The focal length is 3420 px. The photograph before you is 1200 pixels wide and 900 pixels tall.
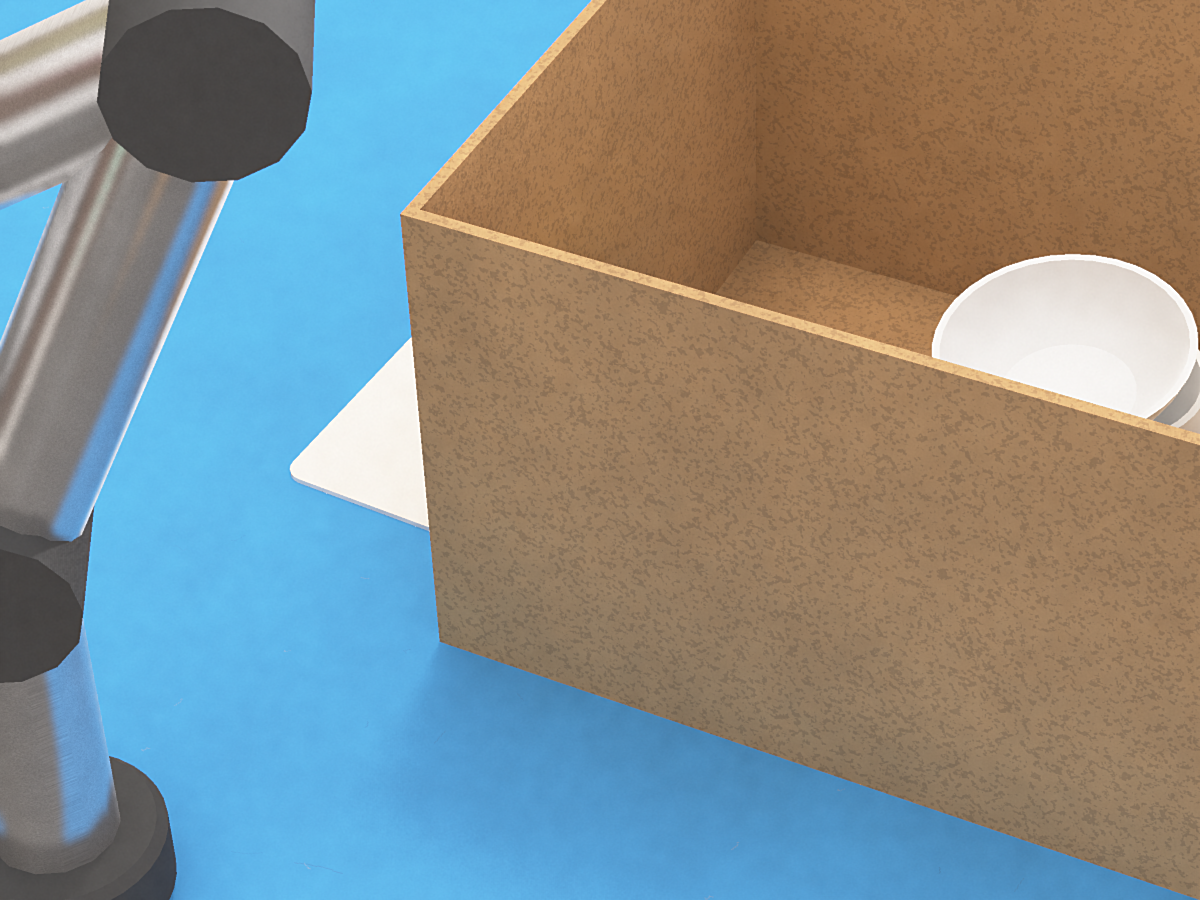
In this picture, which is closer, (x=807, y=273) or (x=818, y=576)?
(x=818, y=576)

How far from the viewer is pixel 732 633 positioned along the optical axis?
131.7cm

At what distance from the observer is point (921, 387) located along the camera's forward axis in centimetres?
119.1

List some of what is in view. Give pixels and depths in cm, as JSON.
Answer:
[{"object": "bowl", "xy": [1076, 331], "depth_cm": 135.0}]

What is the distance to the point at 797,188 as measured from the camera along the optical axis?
5.131 feet

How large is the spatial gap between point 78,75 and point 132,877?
13.79 inches

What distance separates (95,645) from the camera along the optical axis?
1.410 meters

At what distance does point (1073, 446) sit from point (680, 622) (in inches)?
8.36

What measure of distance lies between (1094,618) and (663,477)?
0.172 m

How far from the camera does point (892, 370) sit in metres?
1.193

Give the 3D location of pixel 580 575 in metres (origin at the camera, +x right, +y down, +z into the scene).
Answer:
(-0.008, 0.049, 1.338)

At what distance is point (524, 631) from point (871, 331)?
0.259 m

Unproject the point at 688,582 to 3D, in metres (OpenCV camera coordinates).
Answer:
(0.034, 0.051, 1.311)

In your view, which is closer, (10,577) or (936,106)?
(10,577)

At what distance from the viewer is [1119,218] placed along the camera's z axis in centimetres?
148.7

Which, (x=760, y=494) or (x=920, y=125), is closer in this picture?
(x=760, y=494)

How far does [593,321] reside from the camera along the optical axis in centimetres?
124.7

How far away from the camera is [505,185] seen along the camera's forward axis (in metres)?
1.324
